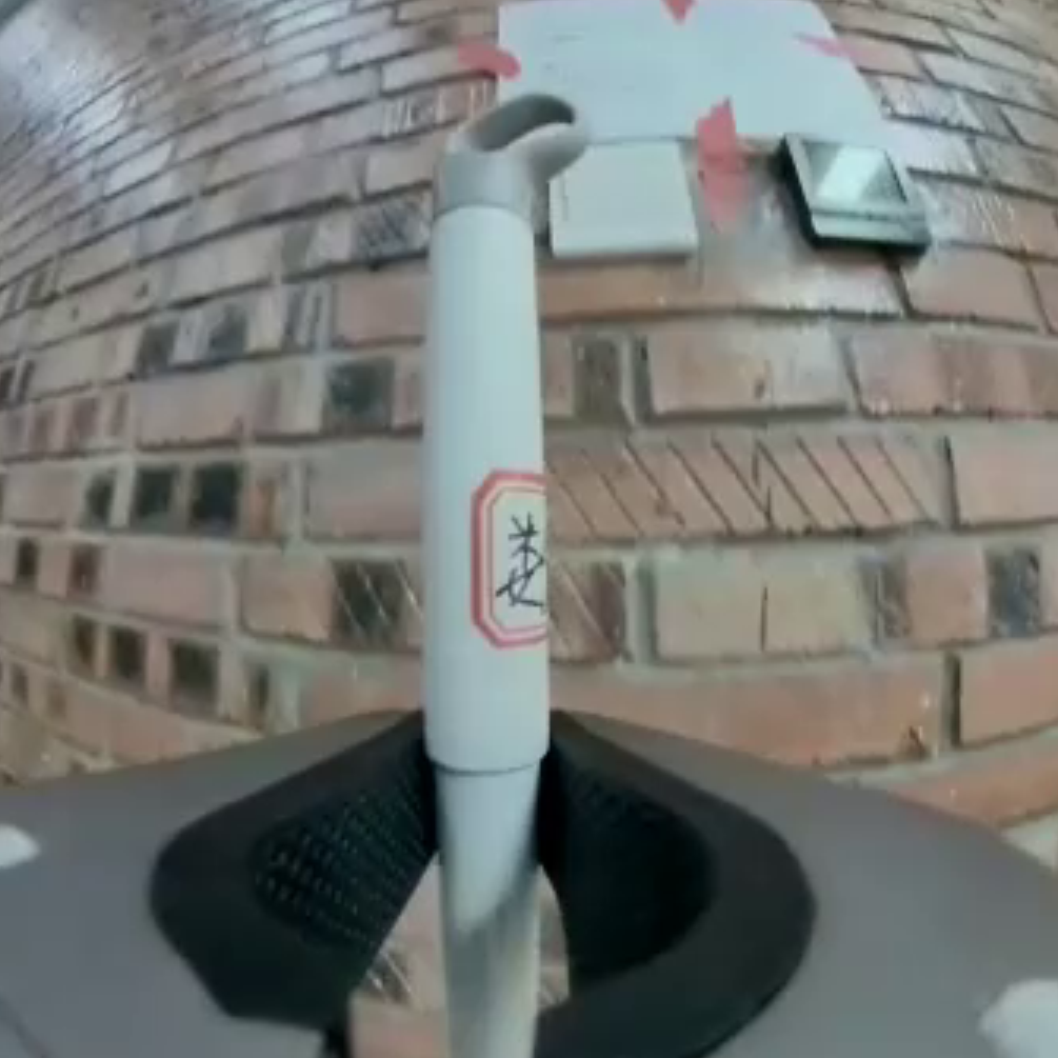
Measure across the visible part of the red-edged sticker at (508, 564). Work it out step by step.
Real size ≈ 3.4 cm
Endpoints: (508, 472), (508, 645)
Size in the image = 645 - 472 = 173 px
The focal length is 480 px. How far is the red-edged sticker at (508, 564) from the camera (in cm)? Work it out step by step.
Distance = focal length × real size / size in the image = 480 × 3.4 / 173 = 9.4 cm
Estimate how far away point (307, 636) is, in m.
0.263
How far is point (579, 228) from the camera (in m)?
0.271
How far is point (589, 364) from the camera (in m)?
0.258
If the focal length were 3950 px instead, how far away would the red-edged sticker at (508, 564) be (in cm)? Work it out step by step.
Distance = focal length × real size / size in the image = 3950 × 3.4 / 173 = 77.6 cm
